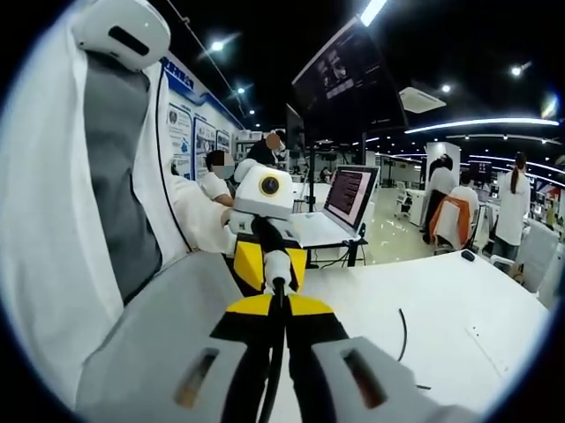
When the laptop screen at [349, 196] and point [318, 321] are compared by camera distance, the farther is the laptop screen at [349, 196].
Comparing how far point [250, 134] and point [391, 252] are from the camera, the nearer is point [391, 252].
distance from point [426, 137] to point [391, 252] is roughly 182.7 inches
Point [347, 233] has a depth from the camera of 24.3 inches.
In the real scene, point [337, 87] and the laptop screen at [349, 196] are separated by 16.3 inches, point to point.
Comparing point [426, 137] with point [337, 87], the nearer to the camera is point [337, 87].
